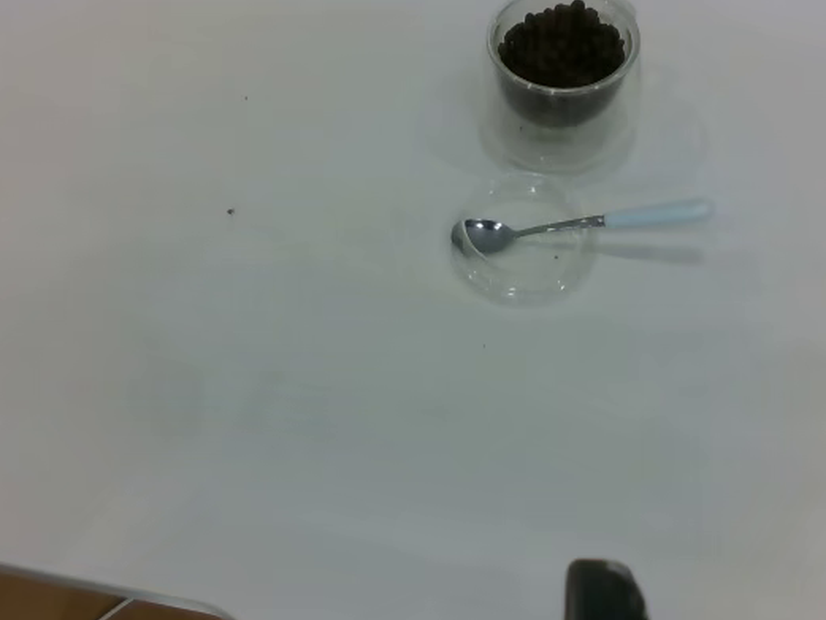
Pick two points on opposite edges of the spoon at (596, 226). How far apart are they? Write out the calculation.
True span ≈ 15.6 cm
Edges: (452, 239), (709, 216)
Span in pixels = sqrt((709 - 452)^2 + (239 - 216)^2) = 258 px
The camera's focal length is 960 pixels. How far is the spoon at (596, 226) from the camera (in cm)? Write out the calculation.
Distance from the camera = focal length * true span / span in pixels = 960 * 15.6 / 258 = 58.0 cm
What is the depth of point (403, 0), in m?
0.695
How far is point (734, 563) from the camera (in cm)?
48.1
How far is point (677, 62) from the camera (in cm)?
65.1
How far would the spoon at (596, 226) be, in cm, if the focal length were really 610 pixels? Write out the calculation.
Distance from the camera = focal length * true span / span in pixels = 610 * 15.6 / 258 = 36.9 cm
